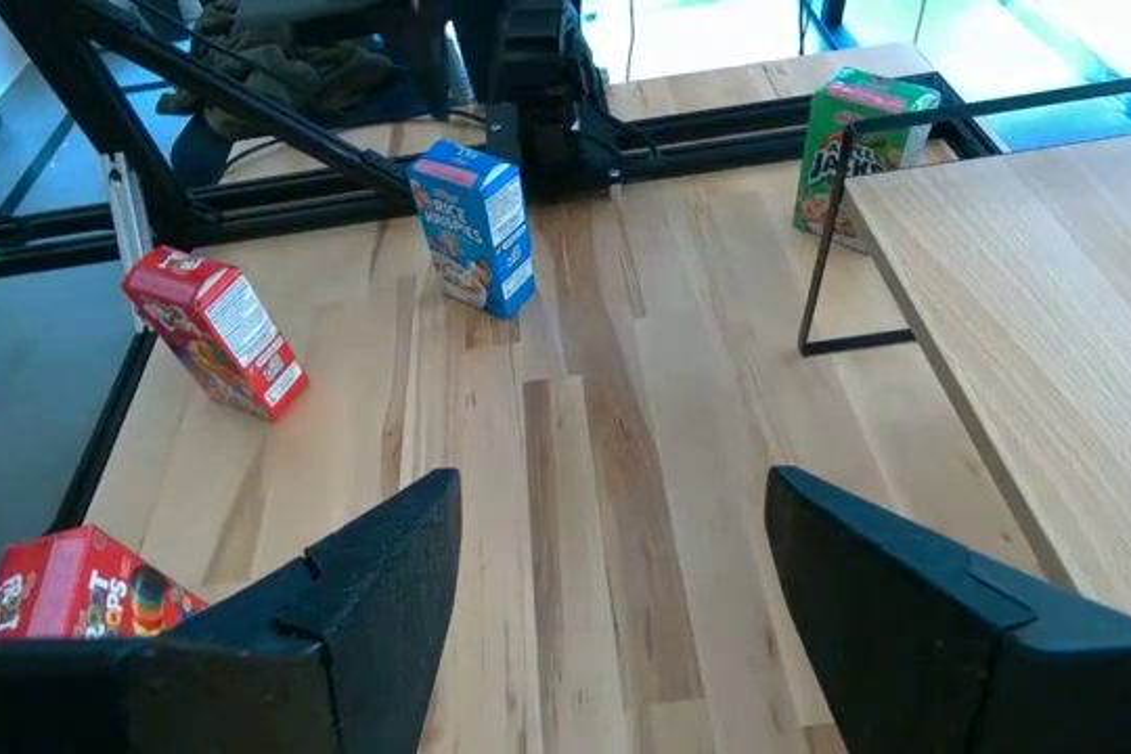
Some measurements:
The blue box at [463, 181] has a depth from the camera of 462 millimetres.
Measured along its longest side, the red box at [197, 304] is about 138 millimetres.
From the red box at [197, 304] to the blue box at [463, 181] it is 188 millimetres.
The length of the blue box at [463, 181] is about 129 millimetres.
